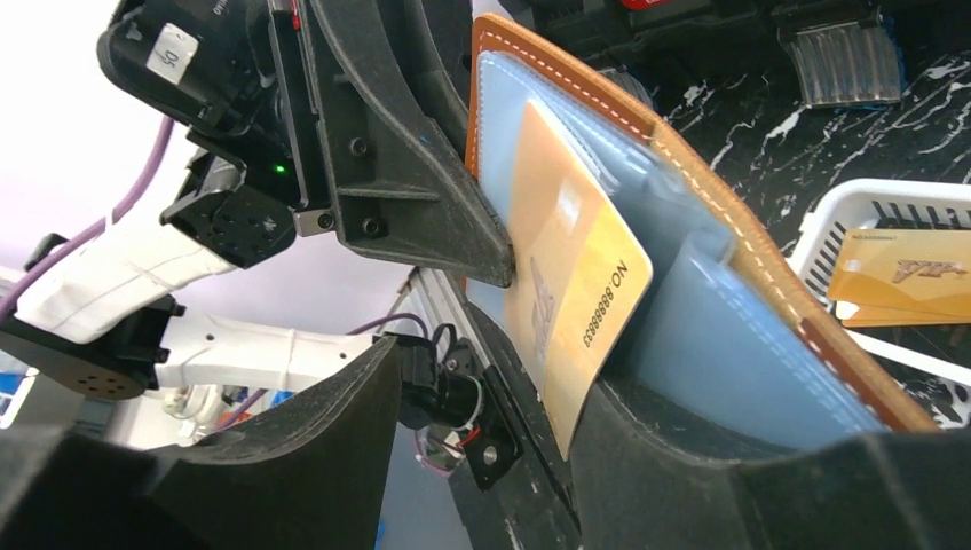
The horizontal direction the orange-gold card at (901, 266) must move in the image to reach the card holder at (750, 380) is left.
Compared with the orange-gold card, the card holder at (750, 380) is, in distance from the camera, closer.
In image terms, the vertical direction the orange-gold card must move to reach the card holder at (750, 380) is down.
